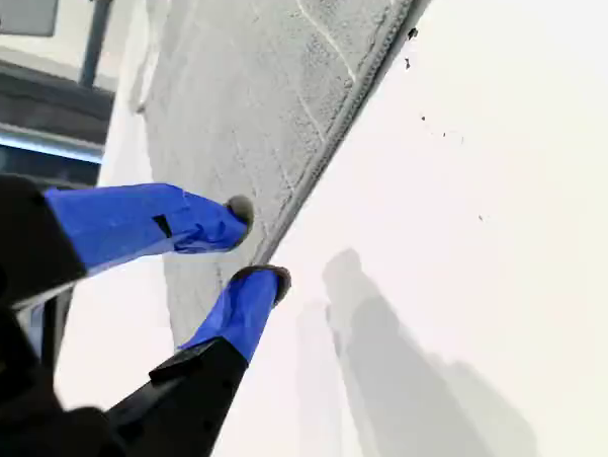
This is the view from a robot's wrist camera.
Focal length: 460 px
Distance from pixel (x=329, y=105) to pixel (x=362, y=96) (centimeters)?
Best guess: 1.8 centimeters.
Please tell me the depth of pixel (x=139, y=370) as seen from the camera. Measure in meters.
It's 0.359 meters away.
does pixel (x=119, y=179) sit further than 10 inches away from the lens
yep
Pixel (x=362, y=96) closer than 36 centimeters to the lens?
yep
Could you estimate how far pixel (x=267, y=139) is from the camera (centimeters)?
About 21.6 centimeters.
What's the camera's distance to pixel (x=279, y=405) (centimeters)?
Approximately 18.4 centimeters.
